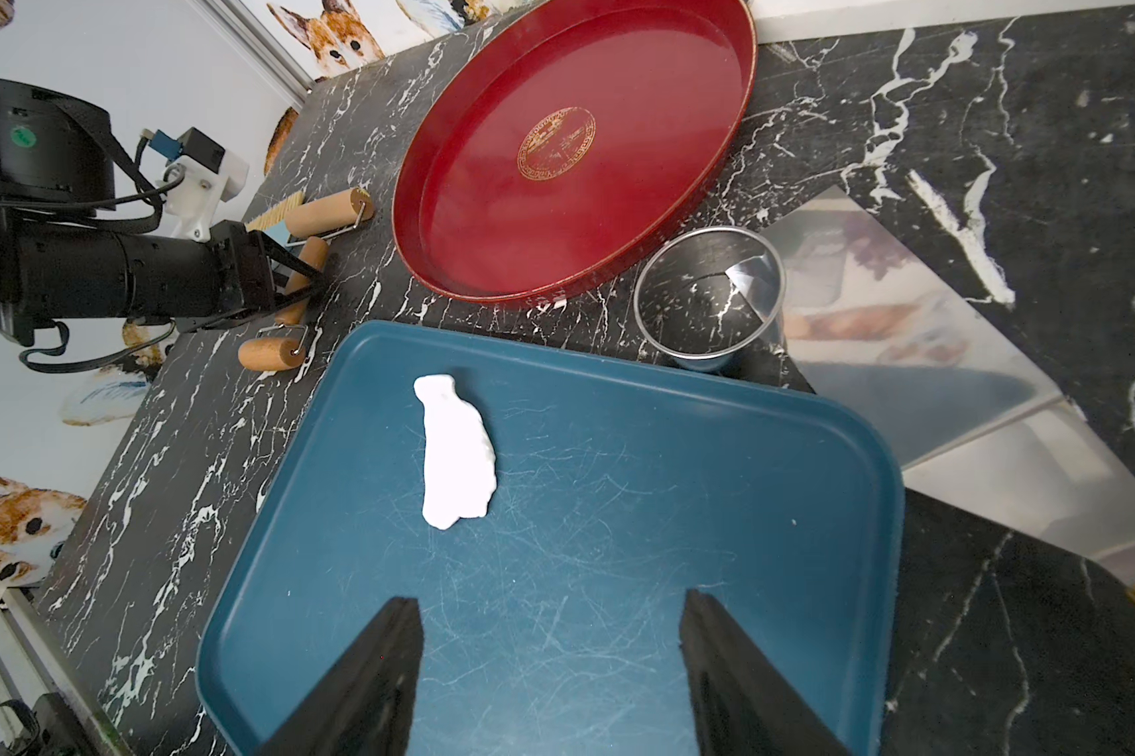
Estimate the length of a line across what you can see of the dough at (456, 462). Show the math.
True span ≈ 8.5 cm
Edge pixels: (451, 376), (460, 518)
Apparent span = sqrt((460 - 451)^2 + (518 - 376)^2) = 142 px
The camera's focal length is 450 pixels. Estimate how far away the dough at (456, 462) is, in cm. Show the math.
Depth = focal length * true span / apparent span = 450 * 8.5 / 142 = 26.9 cm
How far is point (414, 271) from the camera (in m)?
0.348
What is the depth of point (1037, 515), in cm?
16.2
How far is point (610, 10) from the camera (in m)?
0.397
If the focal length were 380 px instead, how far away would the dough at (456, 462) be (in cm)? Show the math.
Depth = focal length * true span / apparent span = 380 * 8.5 / 142 = 22.7 cm
